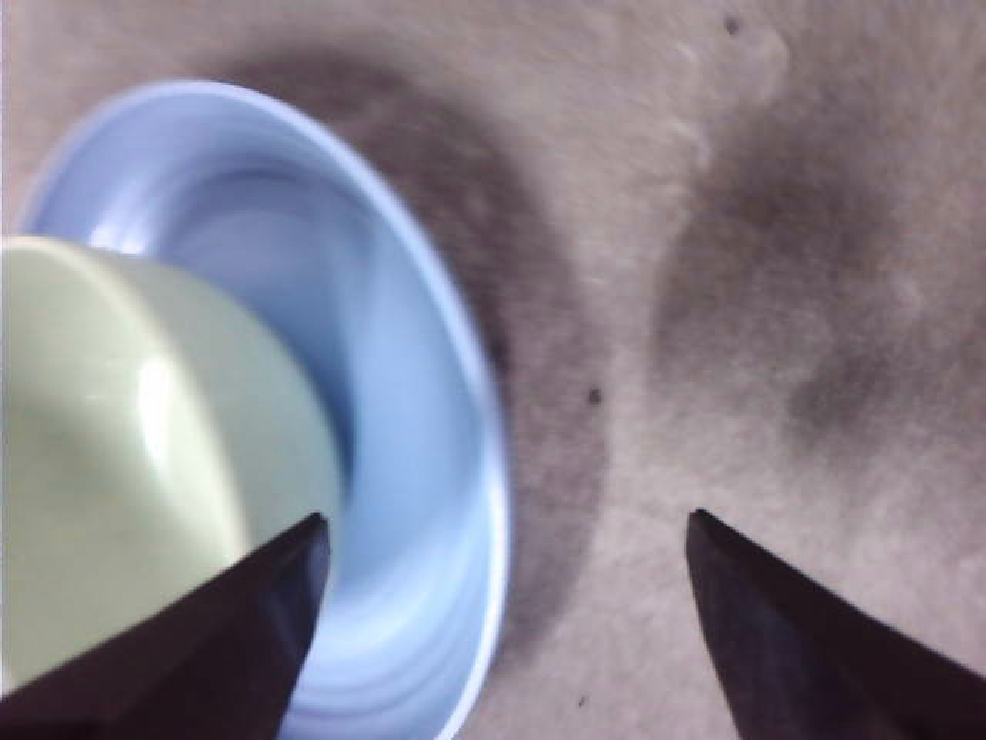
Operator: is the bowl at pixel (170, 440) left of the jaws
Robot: Yes.
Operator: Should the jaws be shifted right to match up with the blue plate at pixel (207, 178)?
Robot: No.
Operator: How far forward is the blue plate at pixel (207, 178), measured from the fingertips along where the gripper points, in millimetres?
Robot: 102 mm.
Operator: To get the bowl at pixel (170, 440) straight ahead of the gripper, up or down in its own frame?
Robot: Down.
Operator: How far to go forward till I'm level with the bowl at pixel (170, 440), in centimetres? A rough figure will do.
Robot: 10 cm.
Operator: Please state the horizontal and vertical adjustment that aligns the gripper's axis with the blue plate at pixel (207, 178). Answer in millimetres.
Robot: Left: 86 mm, up: 51 mm.
